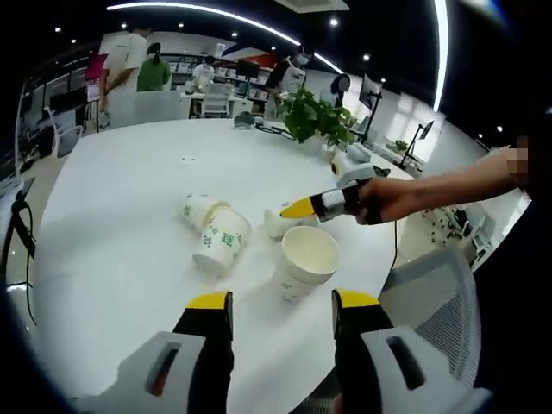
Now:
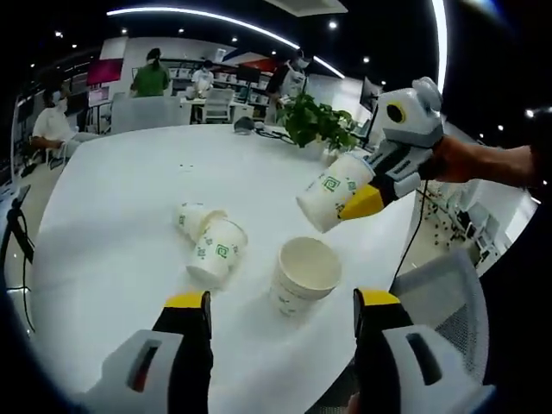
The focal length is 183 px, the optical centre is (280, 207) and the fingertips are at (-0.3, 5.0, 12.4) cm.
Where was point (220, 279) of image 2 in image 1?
[225, 266]
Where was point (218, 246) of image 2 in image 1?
[224, 234]
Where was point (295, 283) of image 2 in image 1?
[298, 268]
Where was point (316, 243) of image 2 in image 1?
[316, 232]
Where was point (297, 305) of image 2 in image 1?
[299, 291]
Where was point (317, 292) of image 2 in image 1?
[319, 277]
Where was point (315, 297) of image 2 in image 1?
[316, 282]
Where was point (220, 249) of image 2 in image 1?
[225, 238]
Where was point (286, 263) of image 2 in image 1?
[289, 250]
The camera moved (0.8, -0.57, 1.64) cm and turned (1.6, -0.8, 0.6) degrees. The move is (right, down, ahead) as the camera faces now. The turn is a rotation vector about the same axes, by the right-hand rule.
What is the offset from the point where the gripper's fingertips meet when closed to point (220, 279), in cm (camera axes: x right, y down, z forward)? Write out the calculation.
Same point in image 1: (225, 266)
Lens distortion: small
With the camera's turn undone = (225, 266) rotated by (-1.6, 0.8, -0.6) degrees = (228, 272)
Disparity in x = 228 - 220 = 8 px, too small to triangulate
Depth: about 21.6 cm
Right of the camera: about -7.8 cm
Down from the camera: about 9.3 cm
Offset = (right, down, depth) - fingertips = (-7.8, 9.3, 21.6) - (-0.3, 5.0, 12.4) = (-7.5, 4.3, 9.2) cm
Between the fingers? no
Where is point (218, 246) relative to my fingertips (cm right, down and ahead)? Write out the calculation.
Same point in image 1: (224, 234)
Lens distortion: small
With the camera's turn undone = (224, 234) rotated by (-1.6, 0.8, -0.6) degrees = (227, 240)
Disparity in x = 227 - 218 = 9 px, too small to triangulate
Depth: about 22.9 cm
Right of the camera: about -8.2 cm
Down from the camera: about 5.2 cm
Offset = (right, down, depth) - fingertips = (-8.2, 5.2, 22.9) - (-0.3, 5.0, 12.4) = (-7.9, 0.2, 10.5) cm
Between the fingers? no
